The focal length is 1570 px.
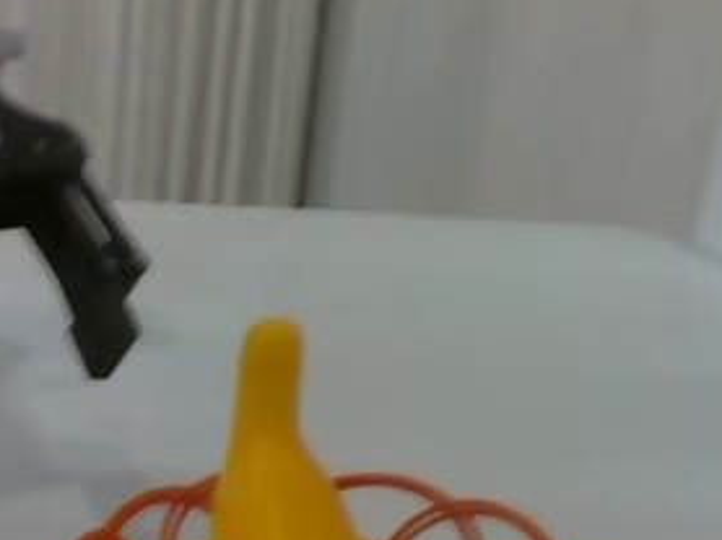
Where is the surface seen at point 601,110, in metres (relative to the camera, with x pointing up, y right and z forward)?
(0.118, 0.177, 1.183)

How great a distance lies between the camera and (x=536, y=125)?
50.24 inches

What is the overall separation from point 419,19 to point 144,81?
335 millimetres

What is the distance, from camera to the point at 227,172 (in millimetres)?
1731

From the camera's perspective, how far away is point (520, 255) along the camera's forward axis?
828 millimetres

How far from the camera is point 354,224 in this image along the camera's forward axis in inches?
33.21

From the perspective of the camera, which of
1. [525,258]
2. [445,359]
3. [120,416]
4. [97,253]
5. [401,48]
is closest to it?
[97,253]

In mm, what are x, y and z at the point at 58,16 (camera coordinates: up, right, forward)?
(263, -314, 1626)

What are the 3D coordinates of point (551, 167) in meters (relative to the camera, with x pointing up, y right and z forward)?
(0.080, 0.149, 1.251)

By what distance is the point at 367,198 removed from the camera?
161.8 cm

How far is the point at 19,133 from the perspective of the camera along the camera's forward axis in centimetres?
42.6

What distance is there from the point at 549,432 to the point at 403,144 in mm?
978

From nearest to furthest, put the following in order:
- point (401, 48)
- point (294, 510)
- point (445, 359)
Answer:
point (294, 510)
point (445, 359)
point (401, 48)

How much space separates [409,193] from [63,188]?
109.6 cm

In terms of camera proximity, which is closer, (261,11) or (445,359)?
(445,359)

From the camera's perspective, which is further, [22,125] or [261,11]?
[261,11]

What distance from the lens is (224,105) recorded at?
1704 millimetres

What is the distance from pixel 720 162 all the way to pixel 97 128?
0.936 metres

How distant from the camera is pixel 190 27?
65.51 inches

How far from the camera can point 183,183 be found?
1718 millimetres

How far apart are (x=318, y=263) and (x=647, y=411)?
20.4 cm

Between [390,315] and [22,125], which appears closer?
[22,125]

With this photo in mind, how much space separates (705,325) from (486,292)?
10.1cm
